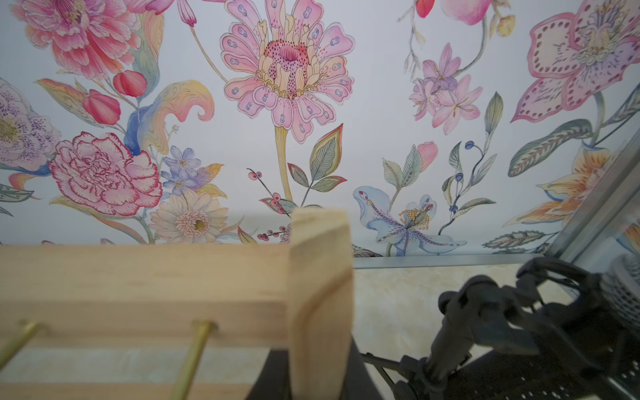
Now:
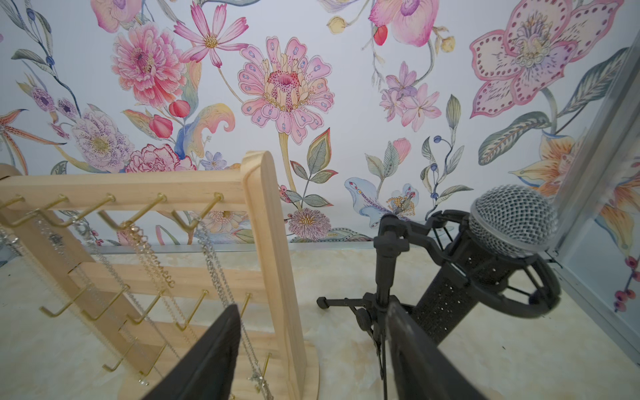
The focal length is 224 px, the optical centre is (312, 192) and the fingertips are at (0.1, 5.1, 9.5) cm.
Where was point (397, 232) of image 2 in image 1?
[501, 310]
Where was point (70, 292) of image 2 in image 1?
out of view
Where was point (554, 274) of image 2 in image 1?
out of view
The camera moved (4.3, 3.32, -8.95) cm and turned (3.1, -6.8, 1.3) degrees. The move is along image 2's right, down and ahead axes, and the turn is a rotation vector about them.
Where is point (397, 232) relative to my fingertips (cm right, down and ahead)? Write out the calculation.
In image 1: (501, 310)
Lens distortion: small
Corrected for the turn = (501, 310) rotated by (-3.1, 6.8, -1.3) degrees = (563, 336)
Disparity in x = 563 − 397 = 166 px
Pixels from centre = 563 − 312 = 251 px
Depth = (focal length × move right − pixels from centre × move ahead) / disparity = (224 × 4.3 − 251 × (-8.95)) / 166 = (963.2 − (-2246.45)) / 166 = 3209.65 / 166 = 19.3 cm
Right of the camera ≈ 7.4 cm
Down from the camera ≈ 3.3 cm
From the fingertips = (right, down, depth) − fingertips = (7.4, 3.3, 19.3) − (0.1, 5.1, 9.5) = (7.3, -1.8, 9.8) cm
Between the fingers? no
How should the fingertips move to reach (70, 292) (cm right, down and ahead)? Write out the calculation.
In image 1: out of view, so can't triangulate
Estimated depth ≈ 20.9 cm
Right of the camera ≈ -22.7 cm
Down from the camera ≈ 8.8 cm
From the fingertips = (right, down, depth) − fingertips = (-22.7, 8.8, 20.9) − (0.1, 5.1, 9.5) = (-22.8, 3.7, 11.4) cm
Between the fingers? no
